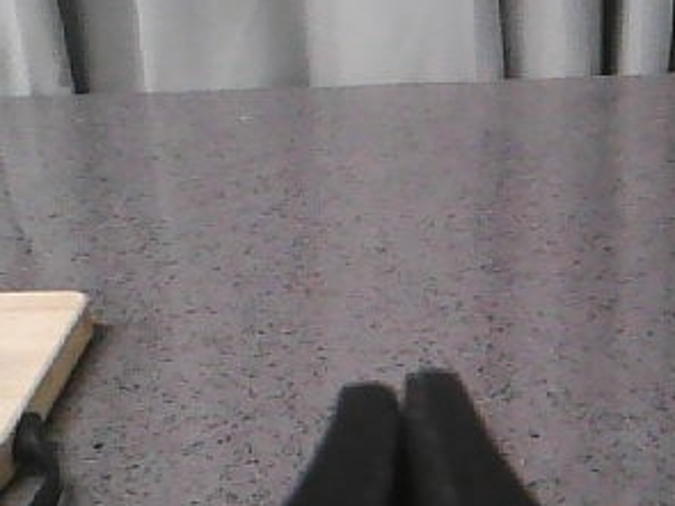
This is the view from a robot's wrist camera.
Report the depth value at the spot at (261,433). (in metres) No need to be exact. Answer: 0.39
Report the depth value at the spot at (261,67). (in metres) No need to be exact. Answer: 0.77
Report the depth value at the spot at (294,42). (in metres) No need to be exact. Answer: 0.78
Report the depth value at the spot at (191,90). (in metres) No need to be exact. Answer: 0.77
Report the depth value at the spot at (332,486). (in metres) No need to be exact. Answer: 0.09
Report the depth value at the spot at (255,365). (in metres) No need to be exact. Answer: 0.43
